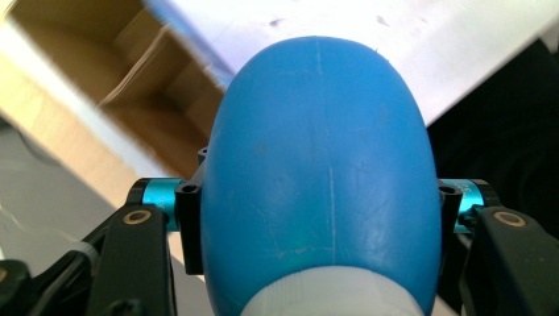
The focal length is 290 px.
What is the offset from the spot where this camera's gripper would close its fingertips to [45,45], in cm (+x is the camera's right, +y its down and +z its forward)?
(-21.8, -10.8, 13.9)

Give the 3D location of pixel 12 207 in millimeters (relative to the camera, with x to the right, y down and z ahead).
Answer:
(-1066, 197, 1133)

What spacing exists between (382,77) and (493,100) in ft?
1.656

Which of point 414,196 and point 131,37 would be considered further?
point 131,37

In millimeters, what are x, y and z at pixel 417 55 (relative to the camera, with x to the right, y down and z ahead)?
(194, -144, 401)

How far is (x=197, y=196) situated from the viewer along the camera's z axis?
0.085 meters

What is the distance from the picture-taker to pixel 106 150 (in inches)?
17.26

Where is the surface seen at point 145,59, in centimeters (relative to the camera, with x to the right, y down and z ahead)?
(-11.6, -8.5, 24.7)

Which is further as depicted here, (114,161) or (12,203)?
(12,203)

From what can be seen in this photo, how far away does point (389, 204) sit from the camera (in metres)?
0.065

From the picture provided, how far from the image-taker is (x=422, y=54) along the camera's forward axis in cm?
40.0

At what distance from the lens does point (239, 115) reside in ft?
0.252

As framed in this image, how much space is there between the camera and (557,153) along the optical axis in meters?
0.429

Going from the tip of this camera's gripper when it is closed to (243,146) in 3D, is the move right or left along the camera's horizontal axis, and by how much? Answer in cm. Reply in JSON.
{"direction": "left", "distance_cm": 1.9}

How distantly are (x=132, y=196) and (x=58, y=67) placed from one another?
0.231 metres

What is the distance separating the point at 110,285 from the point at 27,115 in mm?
517

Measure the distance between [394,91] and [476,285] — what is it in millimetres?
53

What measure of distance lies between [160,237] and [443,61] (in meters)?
0.453

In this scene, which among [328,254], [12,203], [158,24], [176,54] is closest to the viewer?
[328,254]

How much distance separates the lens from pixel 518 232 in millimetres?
67

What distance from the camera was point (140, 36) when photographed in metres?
0.391

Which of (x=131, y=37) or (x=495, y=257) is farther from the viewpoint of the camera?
(x=131, y=37)

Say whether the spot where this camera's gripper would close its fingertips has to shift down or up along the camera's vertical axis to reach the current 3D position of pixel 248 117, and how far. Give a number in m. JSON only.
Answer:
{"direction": "up", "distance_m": 0.018}

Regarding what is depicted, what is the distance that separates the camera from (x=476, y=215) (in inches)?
3.19

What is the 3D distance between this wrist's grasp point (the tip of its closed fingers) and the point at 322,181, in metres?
0.048

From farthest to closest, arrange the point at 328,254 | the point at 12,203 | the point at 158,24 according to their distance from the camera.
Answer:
the point at 12,203
the point at 158,24
the point at 328,254

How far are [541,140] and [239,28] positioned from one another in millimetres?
483
